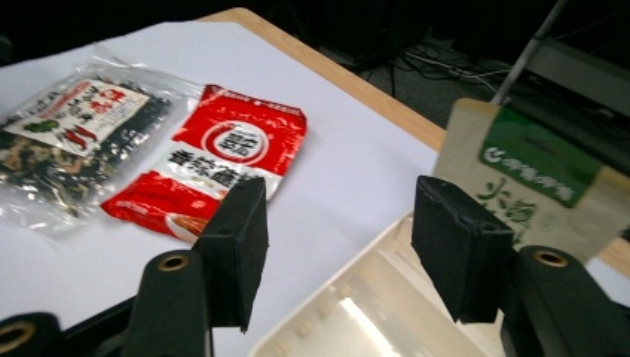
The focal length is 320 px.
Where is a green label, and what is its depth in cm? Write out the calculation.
Location: (526, 152)
Endpoints: (525, 184), (553, 134)
Size in the image = √((553 − 525)² + (184 − 134)²) = 57 px
True size ≈ 4.1 cm
Distance from the camera = focal length × true size ÷ size in the image = 320 × 4.1 ÷ 57 = 23.0 cm
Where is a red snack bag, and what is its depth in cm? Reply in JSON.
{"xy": [236, 140], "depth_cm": 40.8}
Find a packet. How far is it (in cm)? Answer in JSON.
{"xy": [75, 133], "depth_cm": 36.6}
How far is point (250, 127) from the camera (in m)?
0.415
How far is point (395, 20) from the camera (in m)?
1.585
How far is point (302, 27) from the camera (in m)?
1.621
